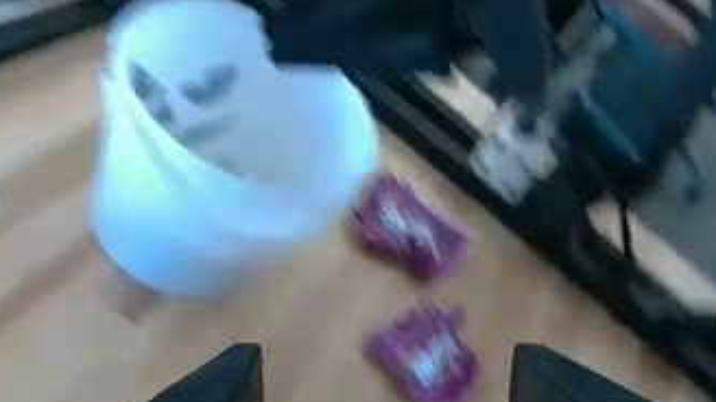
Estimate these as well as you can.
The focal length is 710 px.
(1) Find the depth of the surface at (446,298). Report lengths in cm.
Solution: 52.8 cm.
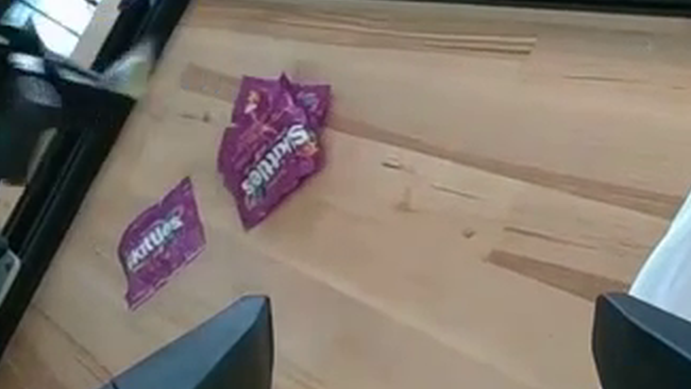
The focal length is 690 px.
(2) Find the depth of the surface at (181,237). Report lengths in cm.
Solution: 49.5 cm.
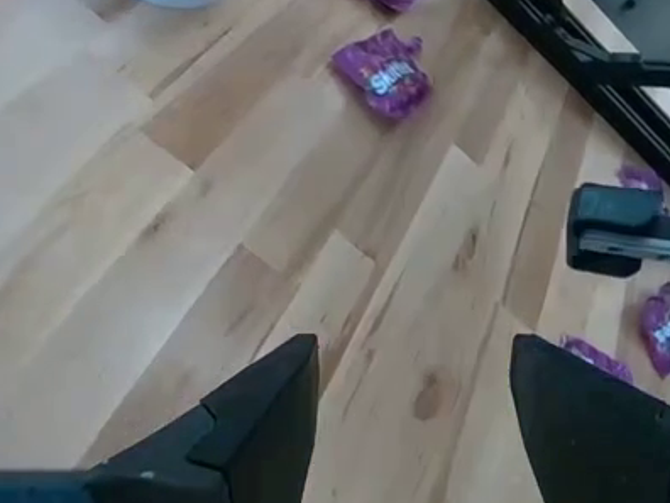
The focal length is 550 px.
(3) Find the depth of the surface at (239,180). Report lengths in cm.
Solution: 33.5 cm.
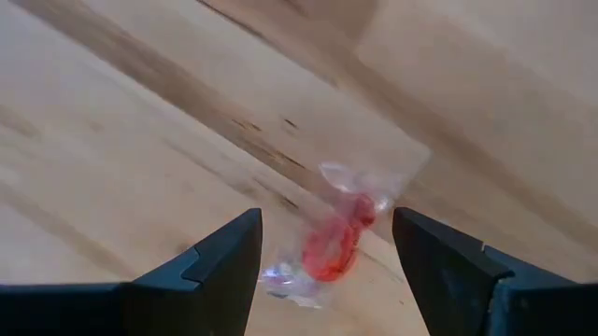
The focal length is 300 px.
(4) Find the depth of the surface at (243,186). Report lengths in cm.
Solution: 13.9 cm.
